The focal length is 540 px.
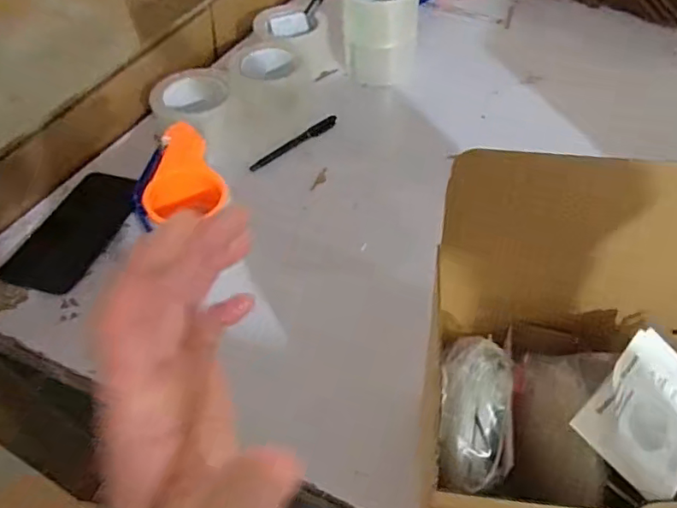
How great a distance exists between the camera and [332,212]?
640 mm

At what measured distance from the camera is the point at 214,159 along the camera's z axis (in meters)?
0.708

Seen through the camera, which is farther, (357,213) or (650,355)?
(357,213)

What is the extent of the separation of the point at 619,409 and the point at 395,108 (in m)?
0.611

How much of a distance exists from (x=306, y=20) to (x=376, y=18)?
0.351 feet

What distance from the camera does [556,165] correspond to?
281 mm

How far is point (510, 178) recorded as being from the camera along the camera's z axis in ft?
0.943

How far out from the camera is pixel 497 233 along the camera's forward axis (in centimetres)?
31.8

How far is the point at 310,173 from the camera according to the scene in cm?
66.8

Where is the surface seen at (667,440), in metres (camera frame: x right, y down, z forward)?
(0.195, 0.111, 0.303)

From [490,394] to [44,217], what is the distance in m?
0.521

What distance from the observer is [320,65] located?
31.71 inches

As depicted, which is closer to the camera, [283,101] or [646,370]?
[646,370]

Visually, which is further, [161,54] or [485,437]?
[161,54]

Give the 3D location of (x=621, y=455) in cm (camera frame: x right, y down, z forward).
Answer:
(16.4, 11.7, 29.9)

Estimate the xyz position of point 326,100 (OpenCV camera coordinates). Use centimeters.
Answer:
(-1.7, -23.5, 82.9)

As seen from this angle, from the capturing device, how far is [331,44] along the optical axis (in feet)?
2.680

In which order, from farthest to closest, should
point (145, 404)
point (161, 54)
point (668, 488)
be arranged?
1. point (161, 54)
2. point (668, 488)
3. point (145, 404)

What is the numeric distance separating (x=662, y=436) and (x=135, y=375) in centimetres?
28.8

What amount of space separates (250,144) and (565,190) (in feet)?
1.739

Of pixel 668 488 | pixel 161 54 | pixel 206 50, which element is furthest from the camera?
pixel 206 50

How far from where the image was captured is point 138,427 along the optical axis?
7.92 inches

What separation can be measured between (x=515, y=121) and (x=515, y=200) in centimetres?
88.1
